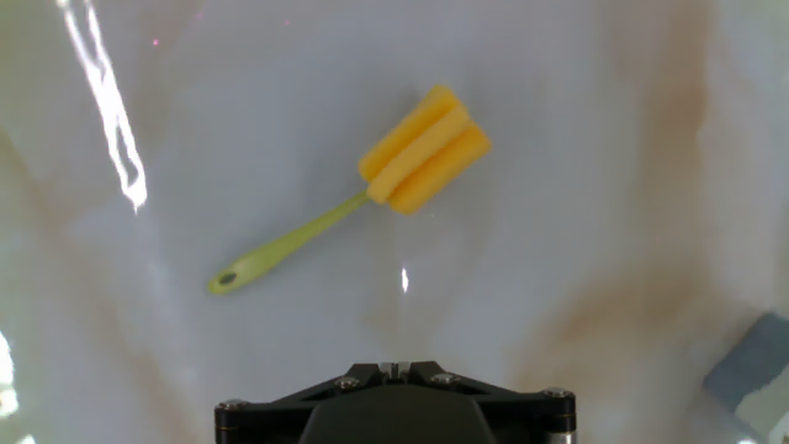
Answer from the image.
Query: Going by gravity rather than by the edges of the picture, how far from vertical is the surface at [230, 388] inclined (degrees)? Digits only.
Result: 90
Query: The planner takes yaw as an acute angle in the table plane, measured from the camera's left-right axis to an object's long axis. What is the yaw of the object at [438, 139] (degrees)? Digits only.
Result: 40
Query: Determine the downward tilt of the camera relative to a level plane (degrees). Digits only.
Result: 81
